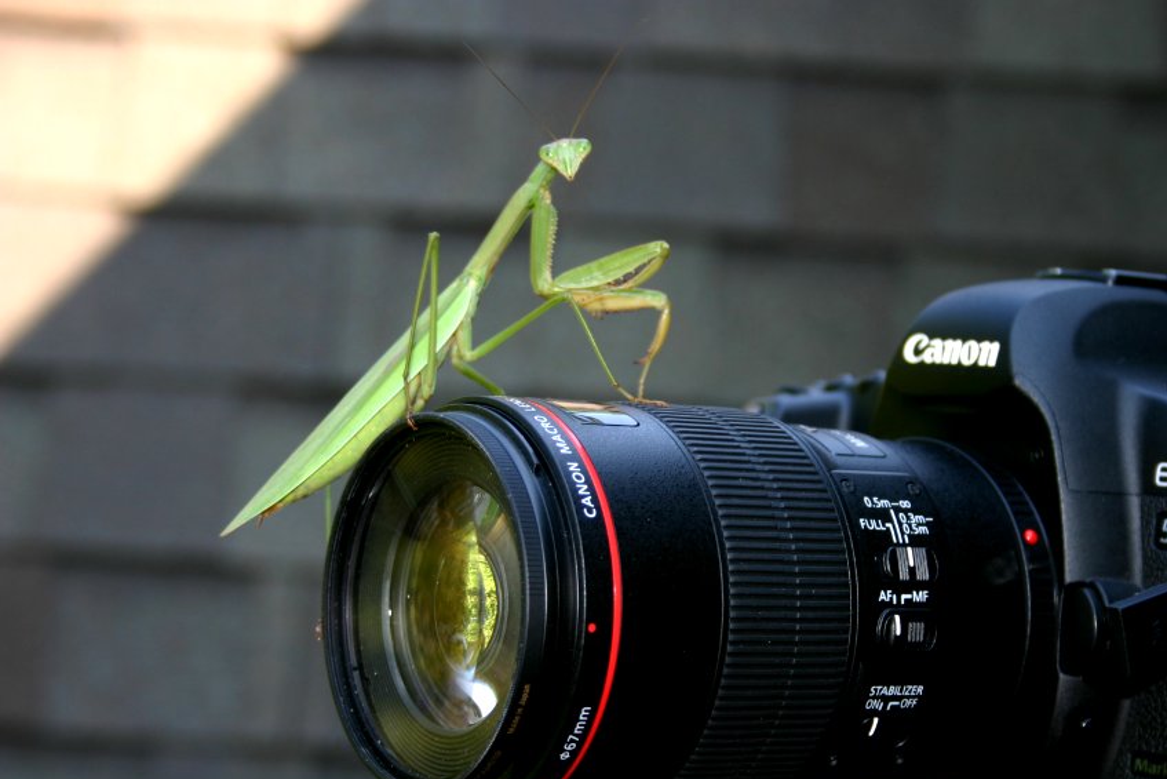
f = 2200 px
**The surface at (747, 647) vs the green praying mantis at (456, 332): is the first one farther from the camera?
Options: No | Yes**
No

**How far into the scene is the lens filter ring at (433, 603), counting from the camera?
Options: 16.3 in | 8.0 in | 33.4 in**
16.3 in

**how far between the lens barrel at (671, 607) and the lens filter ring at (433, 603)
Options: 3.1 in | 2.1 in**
2.1 in

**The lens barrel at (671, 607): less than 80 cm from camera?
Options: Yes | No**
Yes

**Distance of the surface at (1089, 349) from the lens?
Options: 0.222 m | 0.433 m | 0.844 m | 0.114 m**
0.433 m

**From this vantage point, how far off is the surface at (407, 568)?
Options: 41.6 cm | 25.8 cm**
41.6 cm

